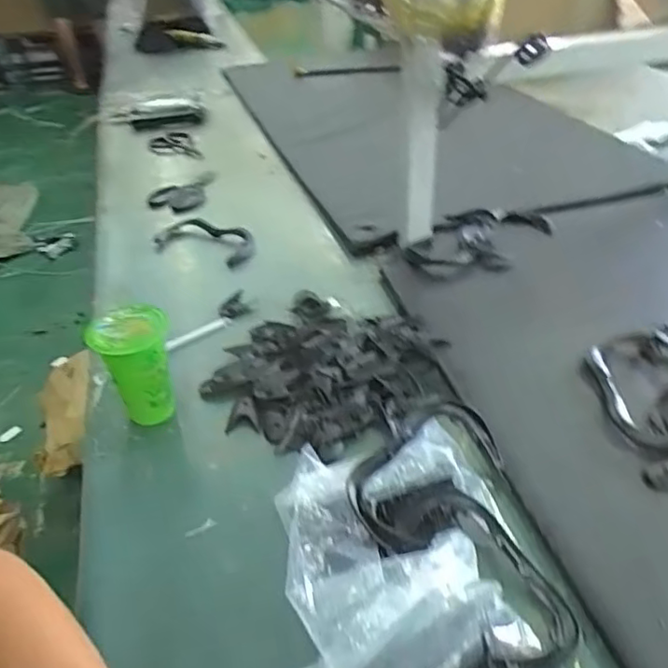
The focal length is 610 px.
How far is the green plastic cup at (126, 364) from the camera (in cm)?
71.8
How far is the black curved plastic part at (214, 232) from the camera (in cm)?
107.5
